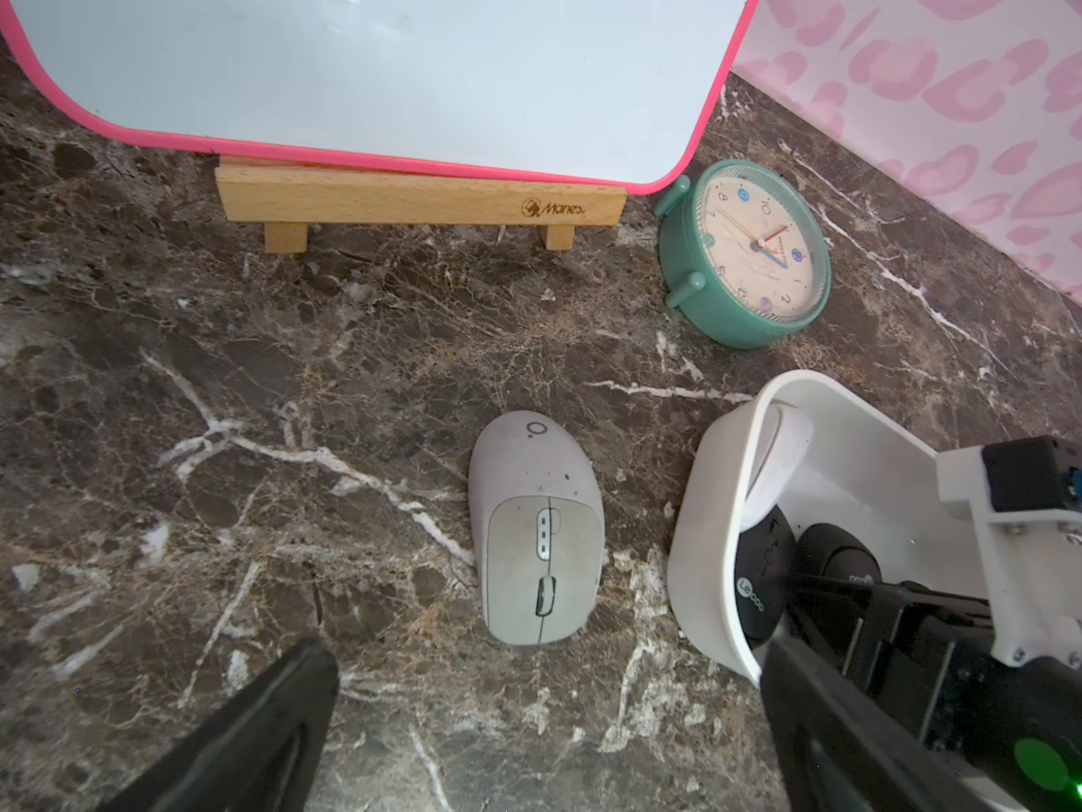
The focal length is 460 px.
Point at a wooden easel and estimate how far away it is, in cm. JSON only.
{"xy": [286, 195], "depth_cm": 18.9}
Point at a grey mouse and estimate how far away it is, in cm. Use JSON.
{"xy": [533, 488], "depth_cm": 21.3}
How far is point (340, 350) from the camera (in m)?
0.233
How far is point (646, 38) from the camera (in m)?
0.201
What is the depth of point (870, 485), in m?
0.316
